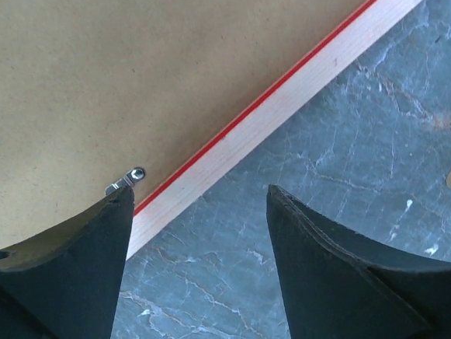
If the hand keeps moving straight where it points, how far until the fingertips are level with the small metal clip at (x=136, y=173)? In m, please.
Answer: approximately 0.020 m
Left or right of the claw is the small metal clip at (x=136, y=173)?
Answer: left
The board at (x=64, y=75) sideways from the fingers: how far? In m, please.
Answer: left: 0.061 m
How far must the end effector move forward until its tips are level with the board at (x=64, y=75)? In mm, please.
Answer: approximately 43 mm
